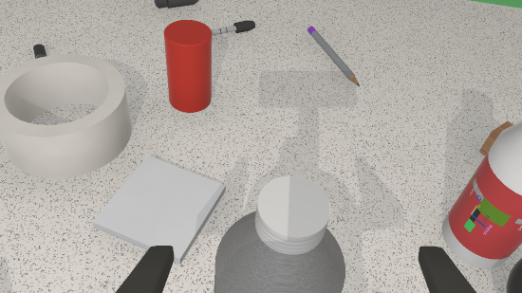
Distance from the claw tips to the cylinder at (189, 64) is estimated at 27.9 centimetres.
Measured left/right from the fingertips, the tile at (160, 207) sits 10.3 centimetres to the left.
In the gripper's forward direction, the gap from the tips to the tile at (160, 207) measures 17.3 centimetres.
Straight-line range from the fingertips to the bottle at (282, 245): 3.5 centimetres.
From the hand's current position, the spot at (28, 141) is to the left.
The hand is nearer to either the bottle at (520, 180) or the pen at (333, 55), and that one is the bottle.
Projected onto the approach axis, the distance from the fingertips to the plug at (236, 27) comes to 41.6 centimetres.
